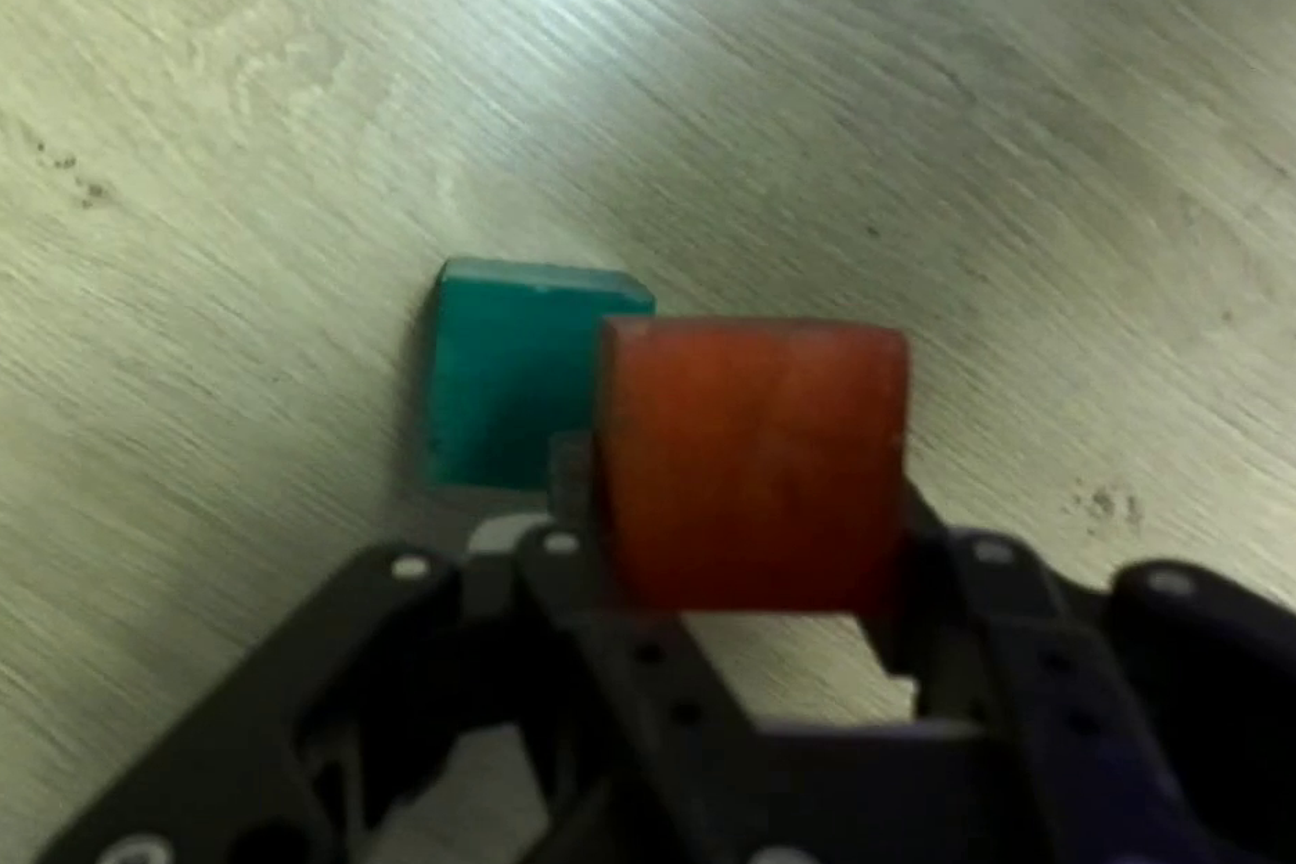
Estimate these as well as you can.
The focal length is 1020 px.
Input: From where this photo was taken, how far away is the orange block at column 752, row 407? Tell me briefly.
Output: Depth: 135 mm.
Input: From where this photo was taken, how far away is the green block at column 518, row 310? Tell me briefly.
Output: Depth: 223 mm.
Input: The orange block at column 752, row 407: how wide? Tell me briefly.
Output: Roughly 40 mm.
